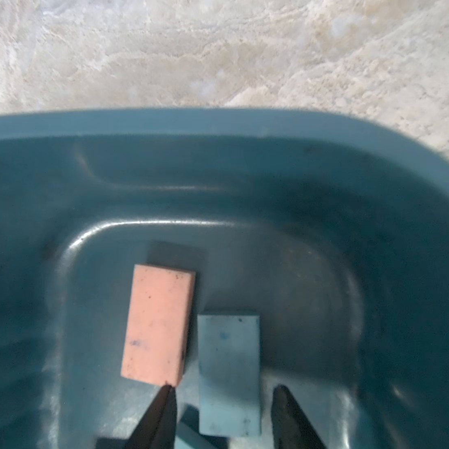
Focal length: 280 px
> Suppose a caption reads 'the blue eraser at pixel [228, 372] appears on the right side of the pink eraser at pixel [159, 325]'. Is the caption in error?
no
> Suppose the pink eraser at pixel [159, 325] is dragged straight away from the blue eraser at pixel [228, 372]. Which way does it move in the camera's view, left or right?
left
